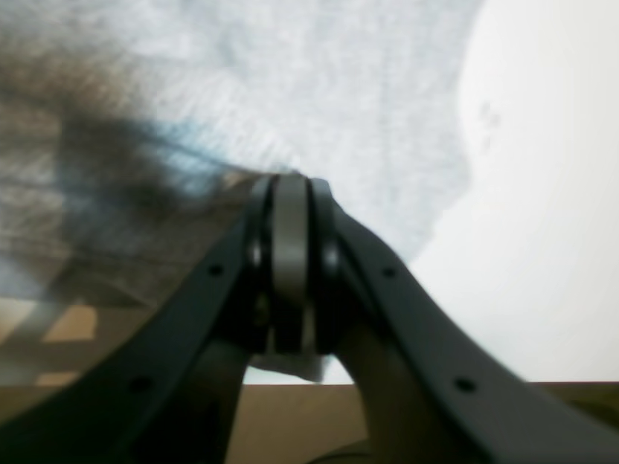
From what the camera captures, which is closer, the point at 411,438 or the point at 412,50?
the point at 411,438

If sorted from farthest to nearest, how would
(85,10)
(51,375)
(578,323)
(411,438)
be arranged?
1. (578,323)
2. (51,375)
3. (85,10)
4. (411,438)

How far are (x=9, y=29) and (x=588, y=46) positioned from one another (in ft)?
0.555

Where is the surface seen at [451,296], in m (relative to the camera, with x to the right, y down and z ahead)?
(0.058, 0.027, 0.168)

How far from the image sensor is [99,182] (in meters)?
0.114

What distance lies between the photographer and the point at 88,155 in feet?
0.363

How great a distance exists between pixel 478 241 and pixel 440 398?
117mm

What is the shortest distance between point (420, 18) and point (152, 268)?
0.110 m

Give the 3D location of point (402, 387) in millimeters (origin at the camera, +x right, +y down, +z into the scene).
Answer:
(15, 25, 64)

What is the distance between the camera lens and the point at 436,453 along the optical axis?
0.057 metres

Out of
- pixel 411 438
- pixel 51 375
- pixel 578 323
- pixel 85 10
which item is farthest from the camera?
pixel 578 323

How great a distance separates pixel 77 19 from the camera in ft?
0.321

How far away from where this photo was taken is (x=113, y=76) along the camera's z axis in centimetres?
10.5

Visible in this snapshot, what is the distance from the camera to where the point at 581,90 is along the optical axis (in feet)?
0.471

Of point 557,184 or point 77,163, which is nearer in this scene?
point 77,163

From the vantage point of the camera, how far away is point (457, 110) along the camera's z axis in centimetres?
13.3

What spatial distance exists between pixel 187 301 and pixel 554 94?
13.9 centimetres

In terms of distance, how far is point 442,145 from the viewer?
136 mm

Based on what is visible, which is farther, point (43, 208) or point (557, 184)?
point (557, 184)

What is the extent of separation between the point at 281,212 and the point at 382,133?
0.053 meters

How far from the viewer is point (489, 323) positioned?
0.593 feet

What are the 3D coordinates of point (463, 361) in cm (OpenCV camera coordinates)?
(2.3, 2.0, 6.2)

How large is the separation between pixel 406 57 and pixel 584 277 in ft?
0.444
